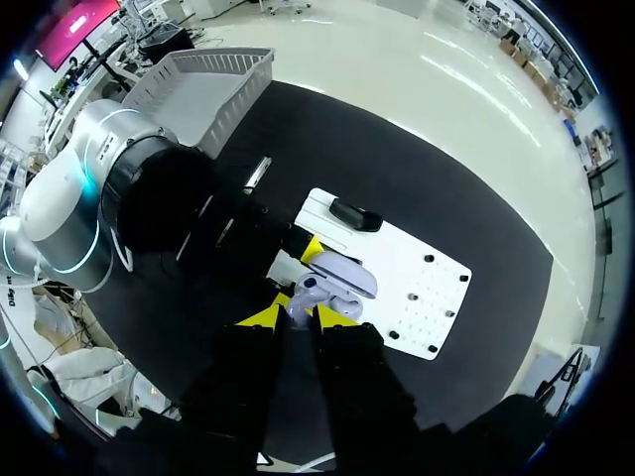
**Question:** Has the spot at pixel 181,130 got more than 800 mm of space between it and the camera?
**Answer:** No.

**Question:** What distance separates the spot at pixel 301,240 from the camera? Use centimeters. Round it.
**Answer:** About 14 cm from the camera.

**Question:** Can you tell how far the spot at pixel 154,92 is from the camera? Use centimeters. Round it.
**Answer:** It's about 34 cm away.

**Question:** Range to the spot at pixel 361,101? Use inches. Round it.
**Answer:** It's roughly 13 in from the lens.

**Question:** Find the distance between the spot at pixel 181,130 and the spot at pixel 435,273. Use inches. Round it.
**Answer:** roughly 21 in

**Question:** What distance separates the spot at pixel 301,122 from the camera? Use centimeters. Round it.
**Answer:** 32 cm from the camera.

